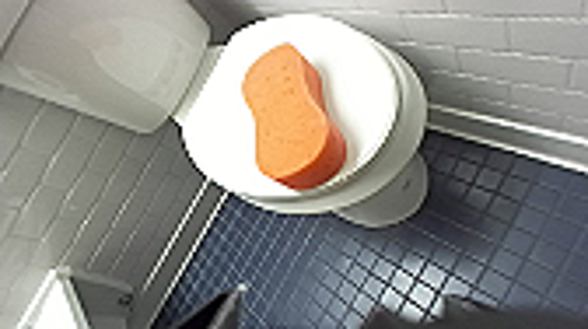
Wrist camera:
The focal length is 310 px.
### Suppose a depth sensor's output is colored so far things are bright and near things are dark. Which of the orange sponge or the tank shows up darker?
the orange sponge

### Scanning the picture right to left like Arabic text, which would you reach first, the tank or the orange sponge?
the orange sponge

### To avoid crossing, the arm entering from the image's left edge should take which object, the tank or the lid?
the tank

